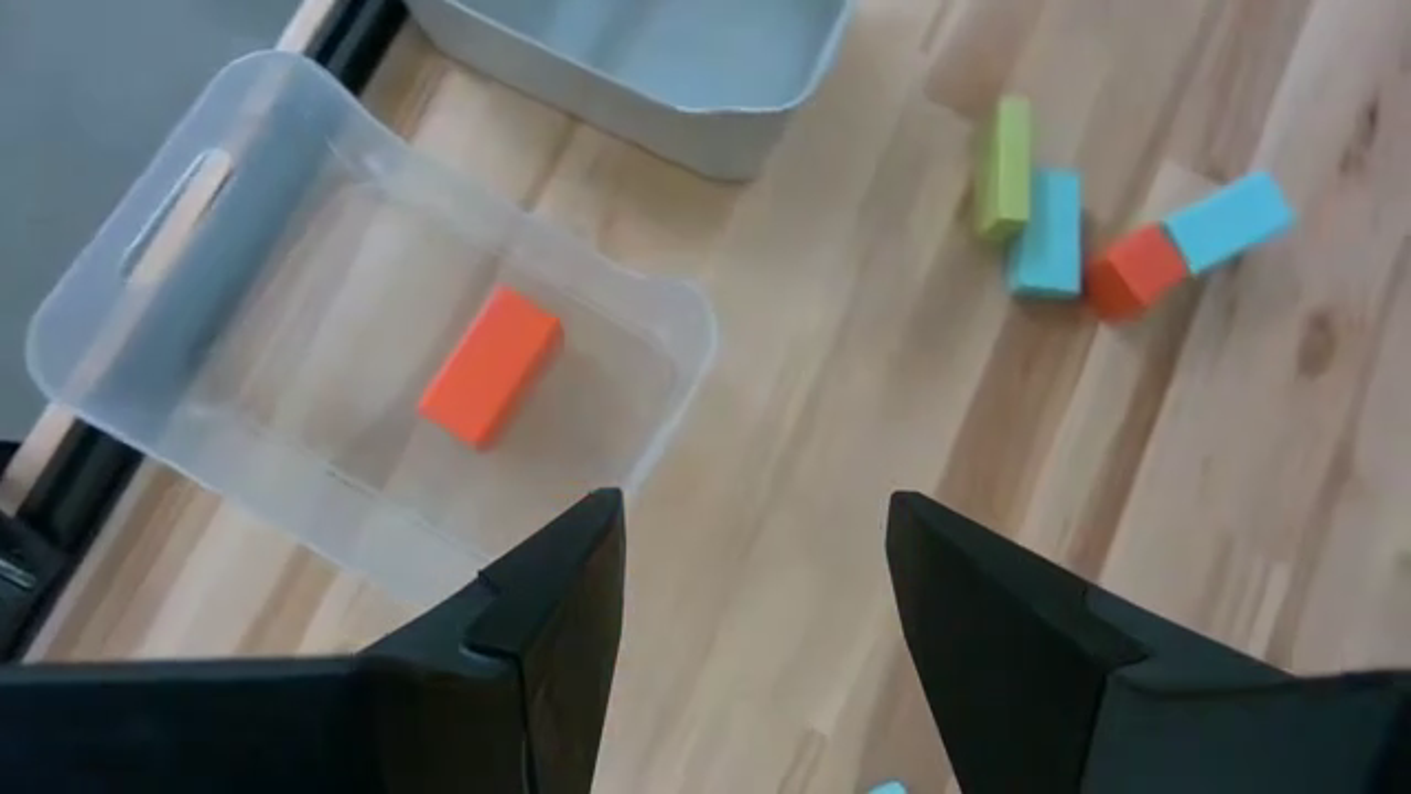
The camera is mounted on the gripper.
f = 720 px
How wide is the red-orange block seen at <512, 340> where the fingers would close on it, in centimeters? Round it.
~3 centimeters
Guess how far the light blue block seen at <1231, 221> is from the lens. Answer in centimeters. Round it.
~33 centimeters
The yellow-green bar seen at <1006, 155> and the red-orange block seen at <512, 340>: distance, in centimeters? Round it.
~24 centimeters
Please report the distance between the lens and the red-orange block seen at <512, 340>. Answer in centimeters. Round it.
~29 centimeters
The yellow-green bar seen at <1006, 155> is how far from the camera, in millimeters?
~326 millimeters
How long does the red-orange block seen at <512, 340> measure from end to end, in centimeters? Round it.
~6 centimeters
